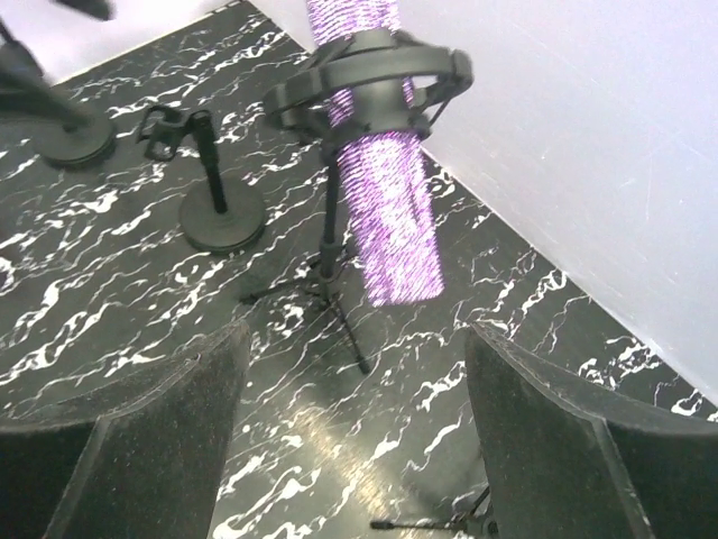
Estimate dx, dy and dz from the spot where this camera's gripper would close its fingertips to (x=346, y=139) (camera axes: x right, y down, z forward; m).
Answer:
(-0.004, -0.078, 0.041)

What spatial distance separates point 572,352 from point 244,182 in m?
0.497

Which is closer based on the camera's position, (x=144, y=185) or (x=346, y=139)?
(x=346, y=139)

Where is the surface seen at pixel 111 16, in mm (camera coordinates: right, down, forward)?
(-174, -181, 305)

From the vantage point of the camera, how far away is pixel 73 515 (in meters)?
0.062

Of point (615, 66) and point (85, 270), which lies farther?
point (85, 270)

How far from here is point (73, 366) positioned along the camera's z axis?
49.7 cm

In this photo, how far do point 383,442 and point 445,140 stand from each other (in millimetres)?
423

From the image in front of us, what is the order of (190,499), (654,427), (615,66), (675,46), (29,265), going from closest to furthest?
(654,427), (190,499), (675,46), (615,66), (29,265)

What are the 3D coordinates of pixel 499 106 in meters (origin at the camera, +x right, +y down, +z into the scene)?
(0.172, -0.206, 0.538)

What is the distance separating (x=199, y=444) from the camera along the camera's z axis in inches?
4.05

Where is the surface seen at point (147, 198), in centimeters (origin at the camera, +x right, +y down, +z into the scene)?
(-29.1, -10.4, 60.1)

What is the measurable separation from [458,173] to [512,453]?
60.1cm

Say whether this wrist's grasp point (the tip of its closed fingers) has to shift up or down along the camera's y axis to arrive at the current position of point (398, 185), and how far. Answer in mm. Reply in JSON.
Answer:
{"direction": "up", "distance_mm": 58}

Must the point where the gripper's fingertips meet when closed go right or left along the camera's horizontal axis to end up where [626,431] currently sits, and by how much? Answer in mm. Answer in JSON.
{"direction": "right", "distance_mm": 38}

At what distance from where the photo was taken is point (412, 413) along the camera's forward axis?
512 mm

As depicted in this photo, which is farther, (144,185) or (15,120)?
(144,185)

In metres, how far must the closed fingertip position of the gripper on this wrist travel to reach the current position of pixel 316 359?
0.392

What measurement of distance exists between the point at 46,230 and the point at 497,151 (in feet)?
1.968

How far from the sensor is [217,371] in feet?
0.377

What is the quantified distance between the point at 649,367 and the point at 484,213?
0.973 feet

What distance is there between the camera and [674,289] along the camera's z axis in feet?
1.655

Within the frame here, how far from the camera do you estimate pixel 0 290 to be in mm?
527

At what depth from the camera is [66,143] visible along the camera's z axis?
0.610m

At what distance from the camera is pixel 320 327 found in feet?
1.794

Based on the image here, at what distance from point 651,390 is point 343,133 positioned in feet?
1.849

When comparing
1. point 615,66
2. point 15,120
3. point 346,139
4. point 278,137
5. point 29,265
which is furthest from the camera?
point 278,137
